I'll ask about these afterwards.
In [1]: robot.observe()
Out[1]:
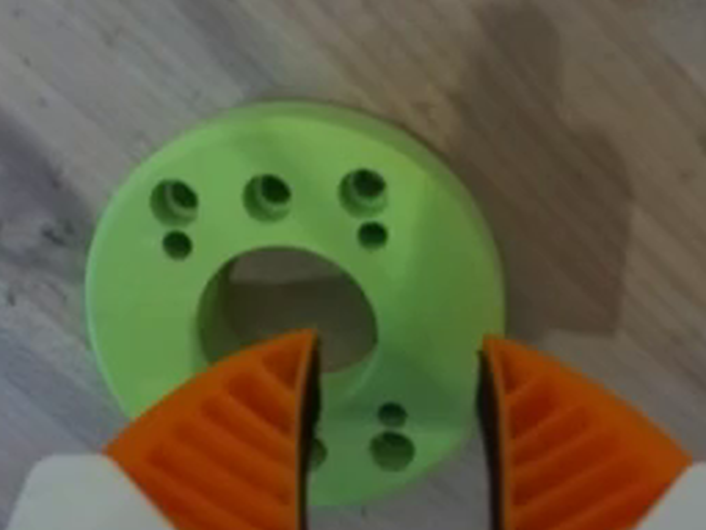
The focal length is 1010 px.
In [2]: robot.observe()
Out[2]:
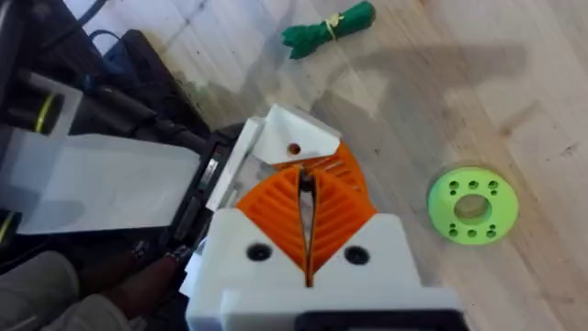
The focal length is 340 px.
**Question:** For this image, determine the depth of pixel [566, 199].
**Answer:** Estimated at 36.3 cm.

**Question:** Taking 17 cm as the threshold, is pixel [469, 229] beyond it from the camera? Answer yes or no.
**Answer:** yes

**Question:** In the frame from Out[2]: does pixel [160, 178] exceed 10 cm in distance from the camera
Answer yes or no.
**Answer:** yes

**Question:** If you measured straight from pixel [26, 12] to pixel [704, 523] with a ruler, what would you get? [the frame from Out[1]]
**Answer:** Best guess: 16.7 cm.

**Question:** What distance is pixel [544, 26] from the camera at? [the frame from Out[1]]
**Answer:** 20.2 cm, roughly.

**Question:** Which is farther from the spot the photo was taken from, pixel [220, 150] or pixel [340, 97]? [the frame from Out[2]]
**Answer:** pixel [340, 97]

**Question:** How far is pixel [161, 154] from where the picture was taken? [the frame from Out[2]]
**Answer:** 21.2 cm.

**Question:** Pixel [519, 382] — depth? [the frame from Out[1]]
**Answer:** 17.0 cm, roughly.

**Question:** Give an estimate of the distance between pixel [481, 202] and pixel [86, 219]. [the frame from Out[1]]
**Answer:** Close to 8.9 cm.

